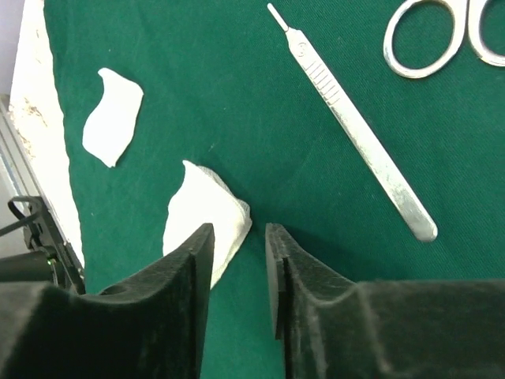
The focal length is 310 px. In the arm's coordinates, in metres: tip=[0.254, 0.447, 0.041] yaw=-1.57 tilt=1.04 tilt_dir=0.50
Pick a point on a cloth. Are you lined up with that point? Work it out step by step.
Cloth: at (203, 200)
Spot straight below the gripper: (260, 225)
Error right in the image: about -0.035 m
Error up in the image: about 0.013 m
Image right, in the arm's axes = (cos(yaw), sin(yaw)) = (cos(-1.57), sin(-1.57)) = (0.001, -1.000)
Image up, in the arm's axes = (-sin(yaw), cos(yaw)) = (1.000, 0.001)
Move = error right * image right + error up * image up = -0.035 * (0.001, -1.000) + 0.013 * (1.000, 0.001) = (0.013, 0.035) m
Target = tip + move = (0.254, 0.447) + (0.013, 0.035) = (0.267, 0.482) m
Distance to move = sqrt(0.013^2 + 0.035^2) = 0.037 m
Lined up (within 0.02 m)? 0.037 >= 0.02, so no
